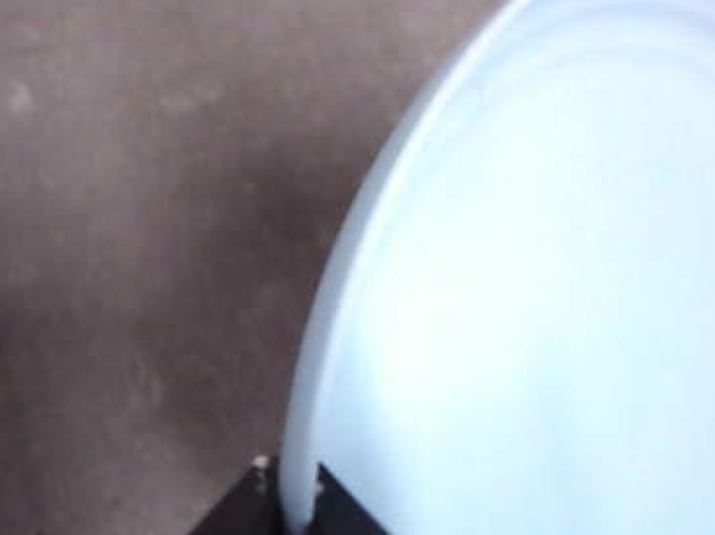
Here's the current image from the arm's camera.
The point at (346, 131) — depth? (Unit: centimetres)
43.1
Which has the lower depth value, the point at (290, 246) or the point at (508, 487)?
point at (508, 487)
Which is the far one, the point at (335, 172) or the point at (127, 494)?
point at (335, 172)
The point at (346, 131) from the point at (508, 487), distance? (Unit: centimetres)
28.3
So is the point at (577, 108) further from the camera than 40cm, would you say? Yes or no?
no
